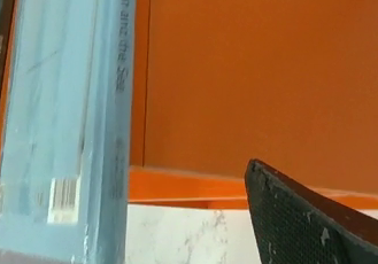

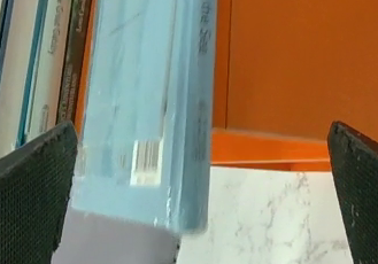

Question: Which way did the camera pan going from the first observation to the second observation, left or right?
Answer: left

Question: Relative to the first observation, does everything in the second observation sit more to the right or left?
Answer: right

